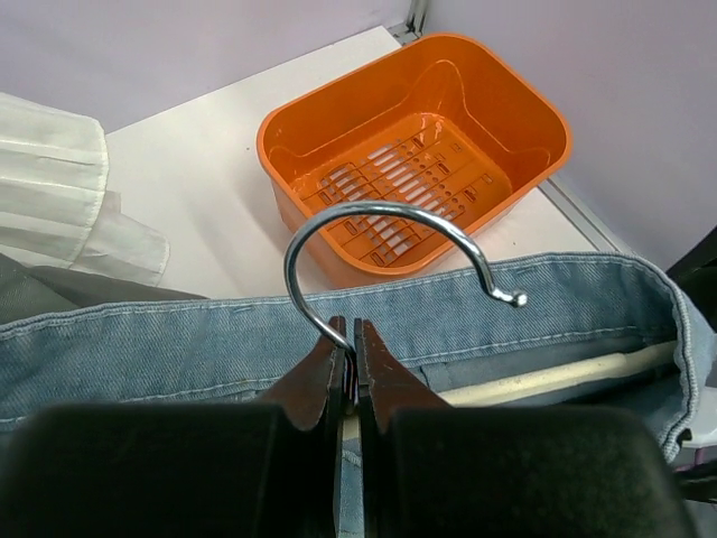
[INFO] the surface at (98, 444)–the surface at (258, 280) distance (inches): 24.3
[INFO] depth of the surface at (436, 75) (inches): 27.7
[INFO] lens-to-surface at (614, 372) distance (inches): 6.3
